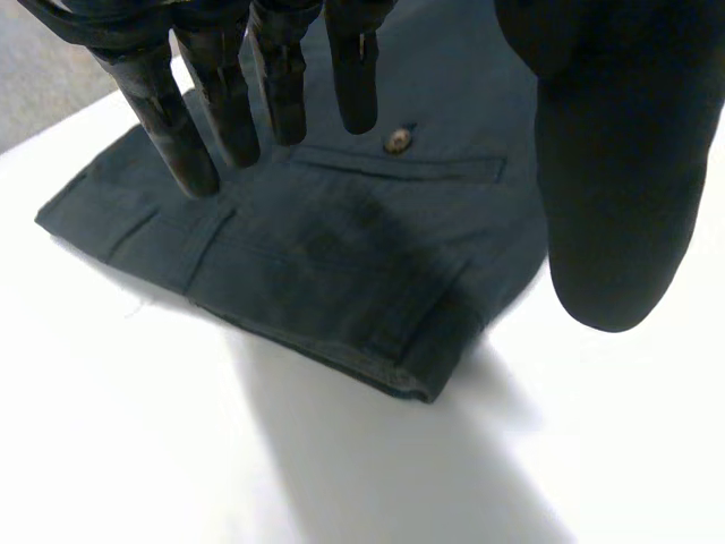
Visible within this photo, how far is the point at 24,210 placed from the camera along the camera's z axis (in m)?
0.536

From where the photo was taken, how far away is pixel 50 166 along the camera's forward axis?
59.1 cm

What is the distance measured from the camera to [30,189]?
1.855 ft

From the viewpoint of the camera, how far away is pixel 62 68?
0.636 metres

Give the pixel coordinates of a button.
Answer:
[397, 141]

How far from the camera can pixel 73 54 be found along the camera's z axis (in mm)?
633

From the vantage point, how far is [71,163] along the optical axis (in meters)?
0.581

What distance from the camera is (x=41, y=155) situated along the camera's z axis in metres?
0.614

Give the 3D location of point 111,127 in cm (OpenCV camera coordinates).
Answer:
(-35.2, -20.7, 61.6)

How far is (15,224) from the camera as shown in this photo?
20.44 inches
